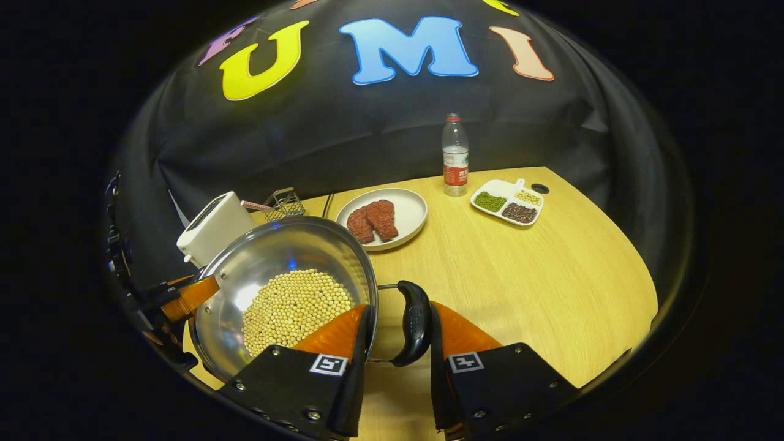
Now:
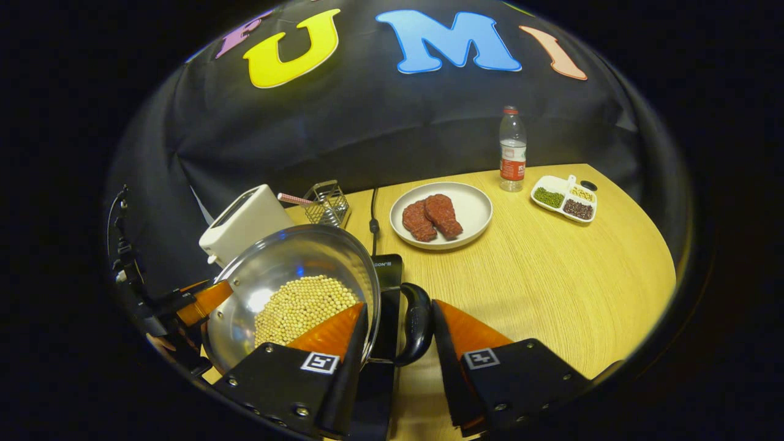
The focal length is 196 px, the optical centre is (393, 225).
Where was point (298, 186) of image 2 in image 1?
[261, 193]
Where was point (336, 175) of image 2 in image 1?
[294, 182]
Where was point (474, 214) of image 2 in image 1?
[411, 218]
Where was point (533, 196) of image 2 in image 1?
[473, 200]
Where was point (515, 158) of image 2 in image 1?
[455, 164]
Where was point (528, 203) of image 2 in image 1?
[468, 207]
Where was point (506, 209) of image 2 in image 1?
[444, 213]
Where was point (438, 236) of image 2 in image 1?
[376, 239]
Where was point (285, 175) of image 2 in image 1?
[249, 182]
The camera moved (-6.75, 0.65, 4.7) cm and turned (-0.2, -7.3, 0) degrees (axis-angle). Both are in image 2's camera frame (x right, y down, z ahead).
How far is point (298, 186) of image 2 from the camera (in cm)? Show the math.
Same point in image 1: (261, 193)
Lens distortion: too large to triangulate
Estimated depth: about 55.2 cm
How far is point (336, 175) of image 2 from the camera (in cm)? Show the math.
Same point in image 1: (294, 182)
Lens distortion: too large to triangulate
Estimated depth: about 52.9 cm
